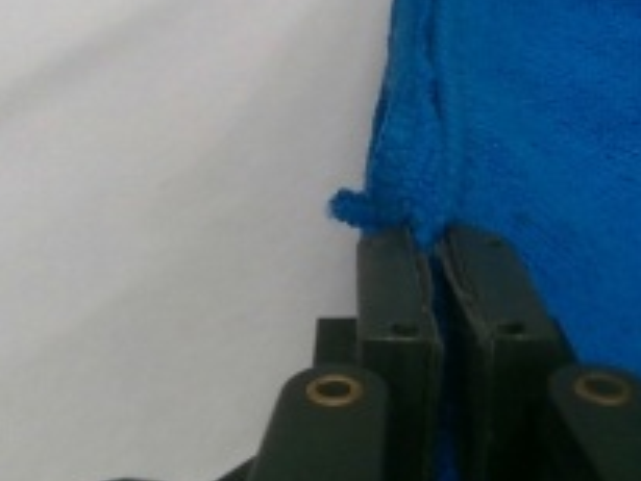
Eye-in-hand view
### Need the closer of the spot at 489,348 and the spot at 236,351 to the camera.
The spot at 489,348.

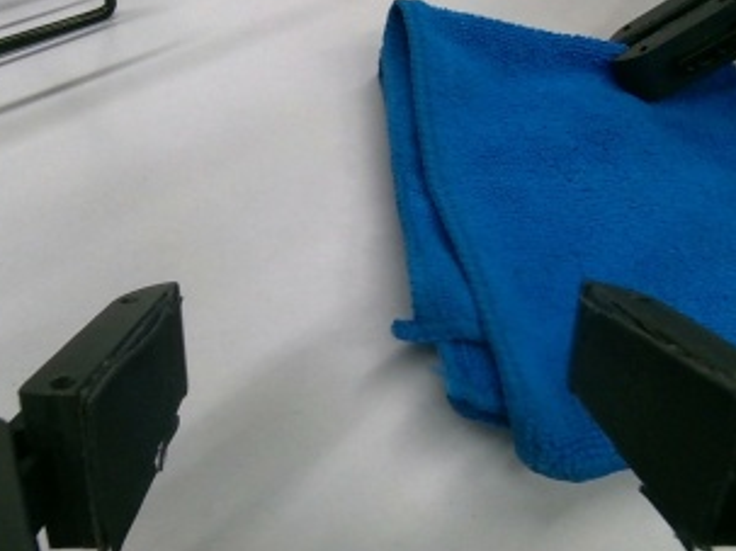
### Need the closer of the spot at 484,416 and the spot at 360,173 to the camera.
The spot at 484,416.

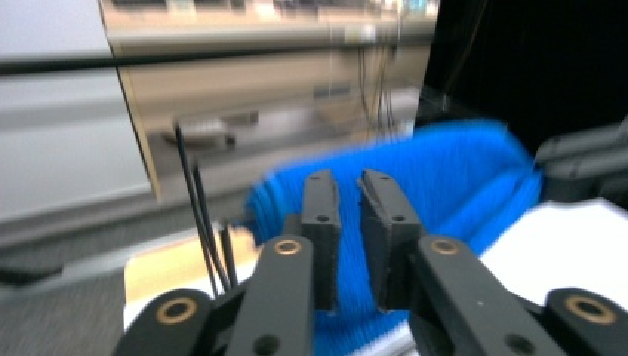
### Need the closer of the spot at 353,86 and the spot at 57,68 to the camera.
The spot at 57,68.

